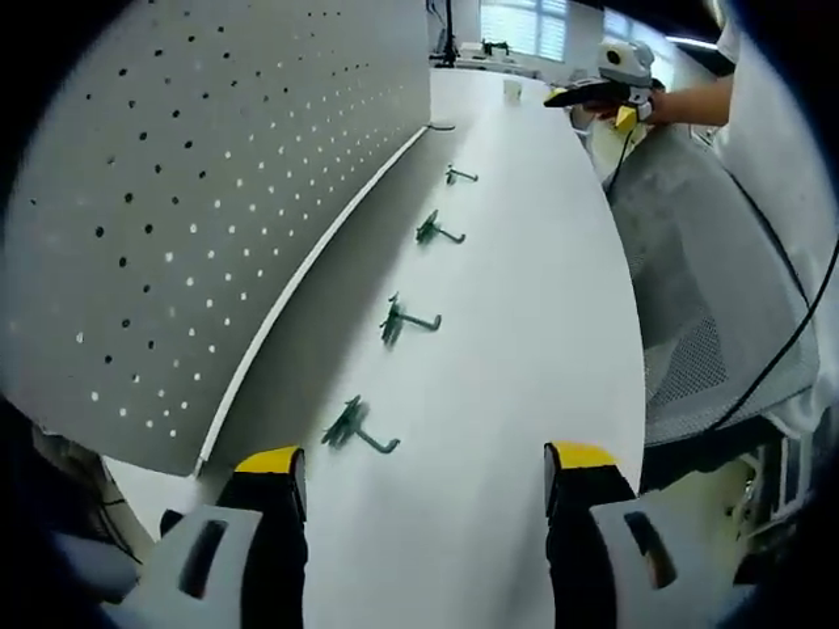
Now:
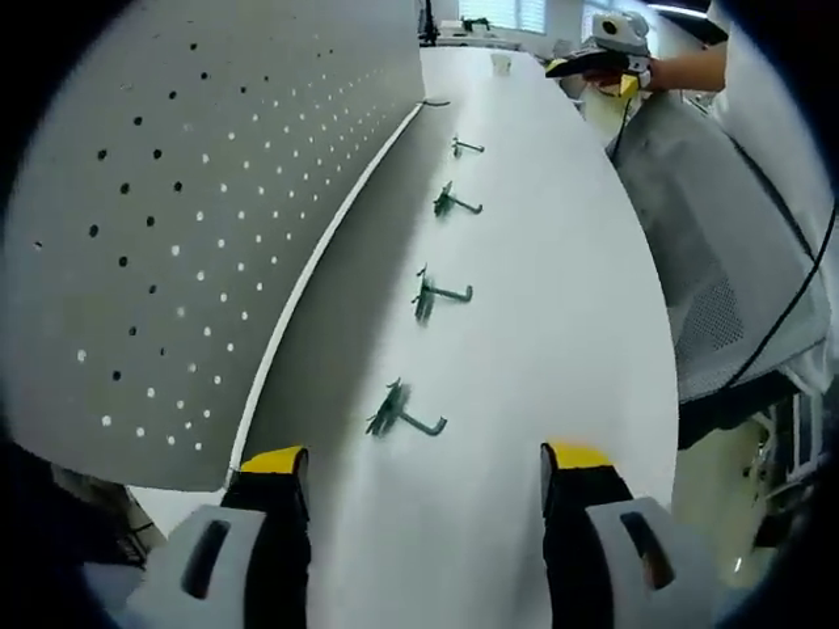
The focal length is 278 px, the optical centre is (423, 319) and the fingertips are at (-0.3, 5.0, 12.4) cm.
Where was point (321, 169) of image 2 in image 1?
[313, 190]
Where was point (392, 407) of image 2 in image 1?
[349, 422]
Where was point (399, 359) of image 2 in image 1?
[363, 376]
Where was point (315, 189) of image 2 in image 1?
[305, 208]
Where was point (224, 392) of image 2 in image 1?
[203, 388]
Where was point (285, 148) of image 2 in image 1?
[278, 169]
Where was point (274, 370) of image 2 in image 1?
[250, 375]
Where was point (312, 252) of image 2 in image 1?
[297, 269]
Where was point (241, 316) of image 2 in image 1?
[224, 322]
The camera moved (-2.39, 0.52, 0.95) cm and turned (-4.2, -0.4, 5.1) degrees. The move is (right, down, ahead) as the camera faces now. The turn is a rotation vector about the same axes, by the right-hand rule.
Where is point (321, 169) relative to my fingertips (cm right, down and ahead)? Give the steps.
Match in image 1: (313, 190)
Lens distortion: too large to triangulate
Depth ≈ 22.6 cm
Right of the camera ≈ -9.7 cm
Down from the camera ≈ -14.4 cm
Offset = (right, down, depth) − fingertips = (-9.7, -14.4, 22.6) − (-0.3, 5.0, 12.4) = (-9.4, -19.4, 10.2) cm
Would the fingertips close on that exact spot? no
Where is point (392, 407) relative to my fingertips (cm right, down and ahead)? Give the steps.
Match in image 1: (349, 422)
Lens distortion: too large to triangulate
Depth ≈ 18.4 cm
Right of the camera ≈ -2.1 cm
Down from the camera ≈ 6.1 cm
Offset = (right, down, depth) − fingertips = (-2.1, 6.1, 18.4) − (-0.3, 5.0, 12.4) = (-1.8, 1.1, 6.0) cm
Would the fingertips close on that exact spot? no
